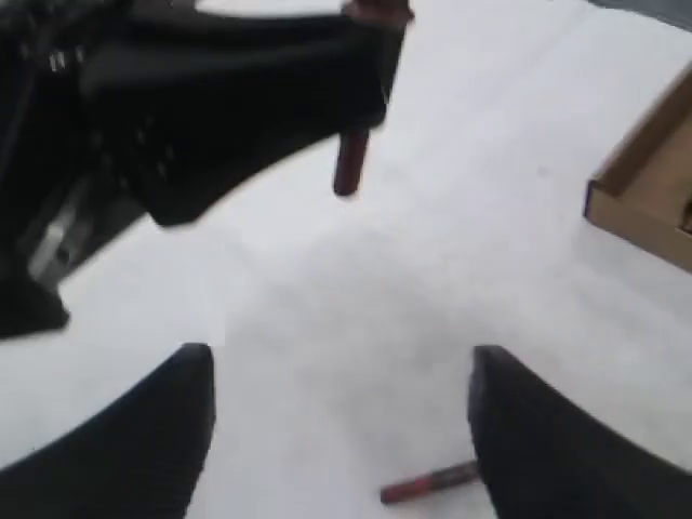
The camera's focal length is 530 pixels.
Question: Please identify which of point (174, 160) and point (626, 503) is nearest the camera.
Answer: Point (626, 503)

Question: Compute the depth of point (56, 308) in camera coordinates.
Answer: 4.9 inches

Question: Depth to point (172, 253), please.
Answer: 16.8 inches

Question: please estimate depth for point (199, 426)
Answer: 4.2 inches

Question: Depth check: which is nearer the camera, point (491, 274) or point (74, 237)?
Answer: Point (74, 237)

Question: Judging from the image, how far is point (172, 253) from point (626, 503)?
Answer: 15.9 inches

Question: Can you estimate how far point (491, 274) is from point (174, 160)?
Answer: 9.9 inches

